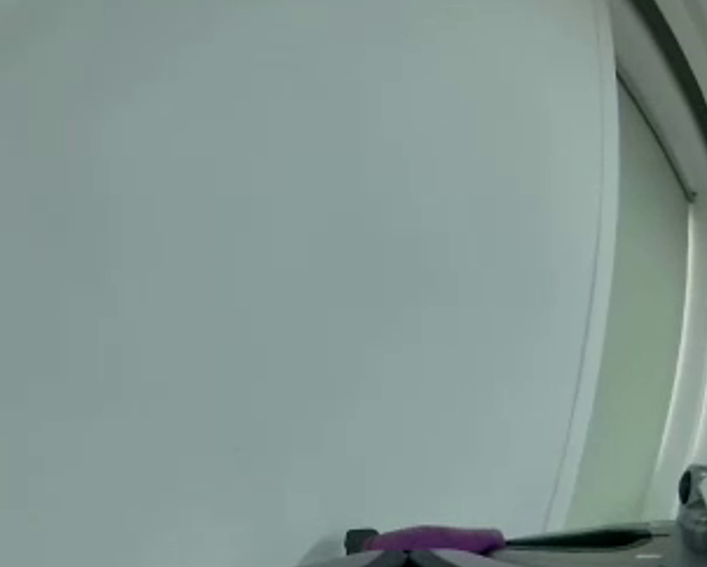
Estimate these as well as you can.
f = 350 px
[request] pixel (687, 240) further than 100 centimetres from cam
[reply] Yes.
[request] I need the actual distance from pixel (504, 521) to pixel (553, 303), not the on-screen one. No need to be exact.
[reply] About 44 centimetres.
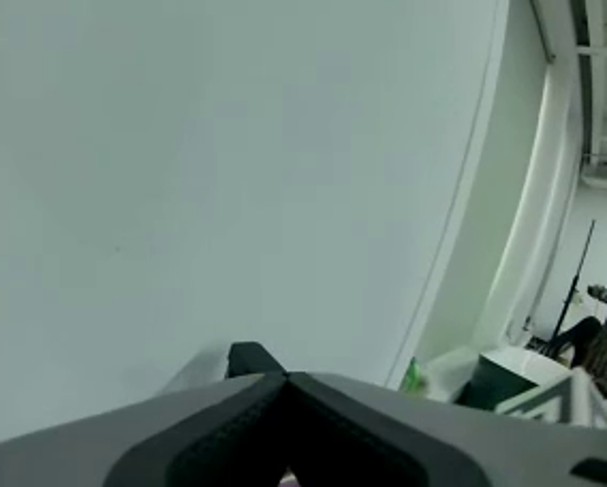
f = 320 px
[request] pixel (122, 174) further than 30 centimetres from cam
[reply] No.
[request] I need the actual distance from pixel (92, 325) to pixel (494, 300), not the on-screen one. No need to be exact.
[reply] About 265 centimetres.
